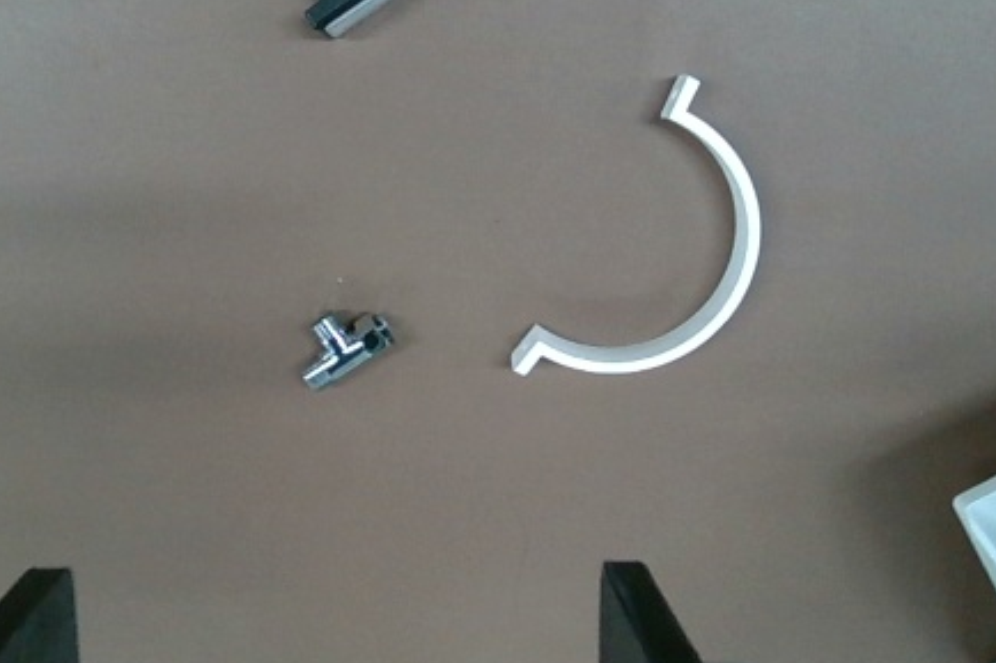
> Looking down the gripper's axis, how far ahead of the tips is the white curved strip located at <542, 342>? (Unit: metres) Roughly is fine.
About 0.36 m.
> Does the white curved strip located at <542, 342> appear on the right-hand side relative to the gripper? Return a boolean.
True
